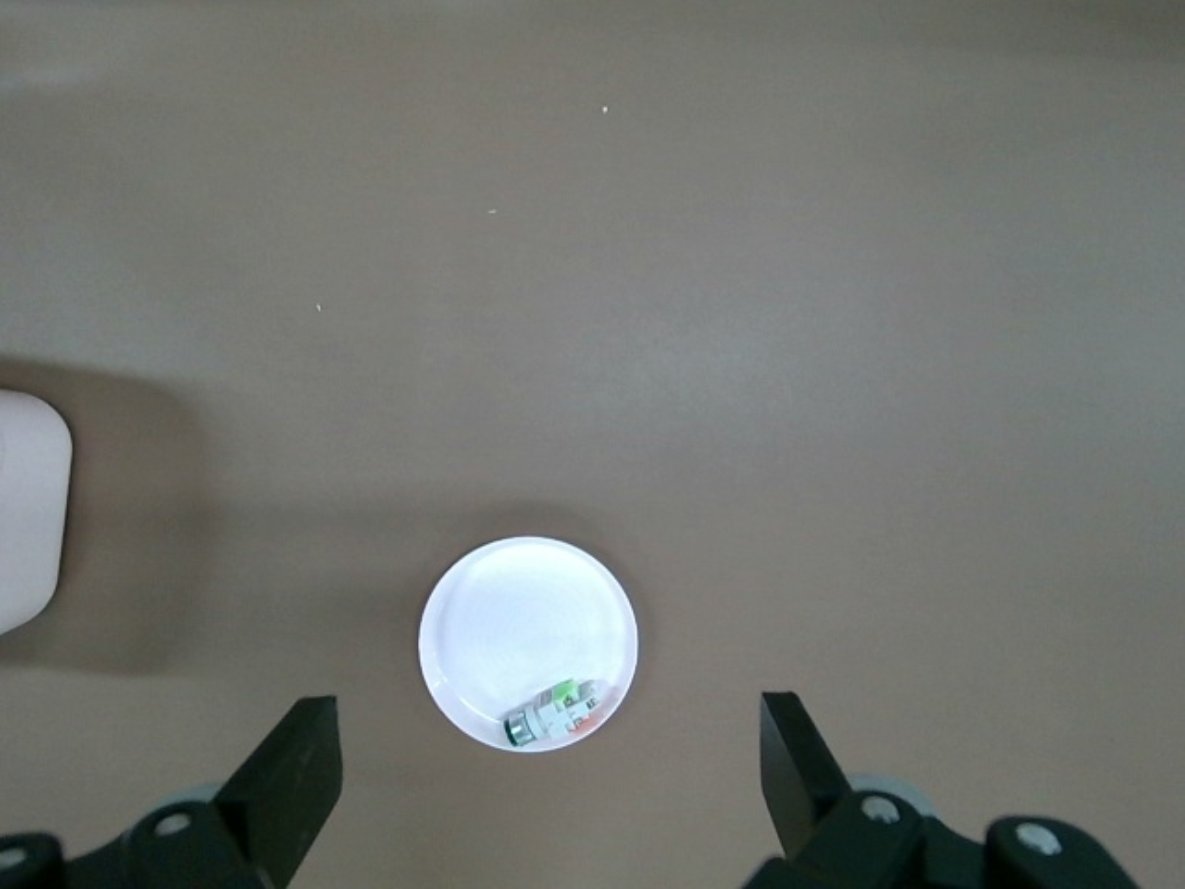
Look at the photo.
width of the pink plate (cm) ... 19
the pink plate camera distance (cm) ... 62
